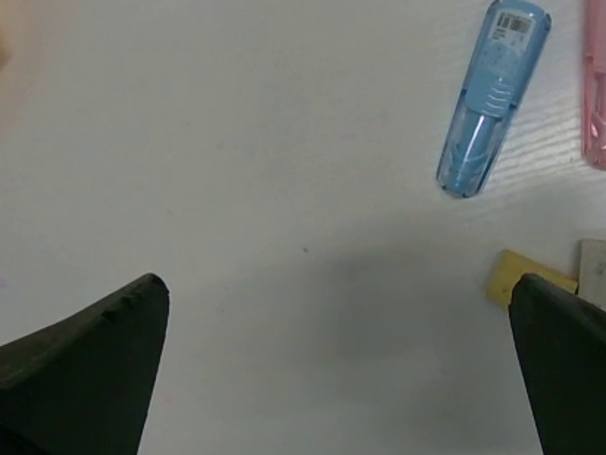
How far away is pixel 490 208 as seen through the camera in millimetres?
243

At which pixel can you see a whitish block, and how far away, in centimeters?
(605, 276), 21.7 centimeters

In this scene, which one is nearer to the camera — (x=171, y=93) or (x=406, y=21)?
(x=406, y=21)

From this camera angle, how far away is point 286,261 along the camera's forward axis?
28.2cm

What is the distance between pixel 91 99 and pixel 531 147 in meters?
0.231

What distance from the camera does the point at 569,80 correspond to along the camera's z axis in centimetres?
22.6

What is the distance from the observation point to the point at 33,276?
1.133 ft

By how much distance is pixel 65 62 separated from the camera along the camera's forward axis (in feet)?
1.073

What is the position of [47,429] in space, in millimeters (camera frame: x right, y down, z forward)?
(-39, 31, 93)

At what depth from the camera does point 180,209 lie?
0.303m

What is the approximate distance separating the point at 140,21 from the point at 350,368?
208 mm

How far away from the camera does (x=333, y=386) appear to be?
278 mm

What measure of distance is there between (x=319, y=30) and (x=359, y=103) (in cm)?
4.0

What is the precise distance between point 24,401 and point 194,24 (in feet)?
0.799

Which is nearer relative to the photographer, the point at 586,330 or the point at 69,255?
the point at 586,330

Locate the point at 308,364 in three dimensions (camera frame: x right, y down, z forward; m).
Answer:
(0.003, 0.065, 0.282)

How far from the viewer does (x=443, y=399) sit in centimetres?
25.7

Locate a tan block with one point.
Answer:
[508,276]

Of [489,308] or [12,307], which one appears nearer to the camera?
[489,308]

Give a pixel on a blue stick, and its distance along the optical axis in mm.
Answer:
(493, 96), 227 mm
